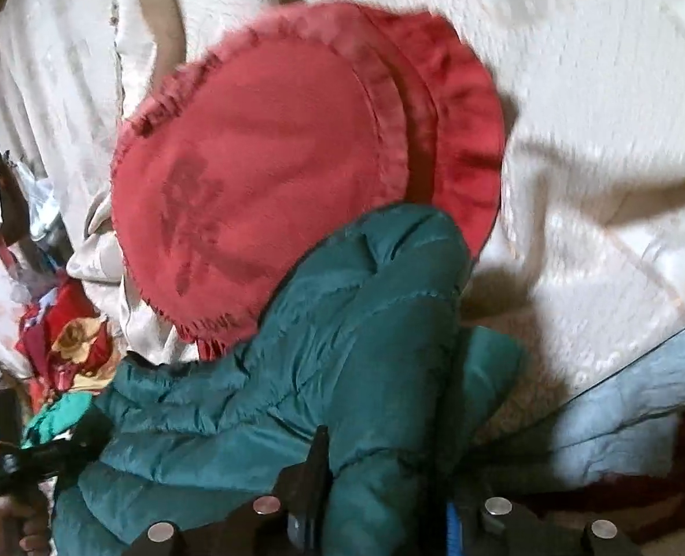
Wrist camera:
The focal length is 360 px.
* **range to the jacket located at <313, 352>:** 16.2 cm
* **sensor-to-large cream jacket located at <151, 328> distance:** not found
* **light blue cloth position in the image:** <626, 415>
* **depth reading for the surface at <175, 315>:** 36.6 cm
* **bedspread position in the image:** <602, 108>
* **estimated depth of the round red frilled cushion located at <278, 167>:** 25.4 cm
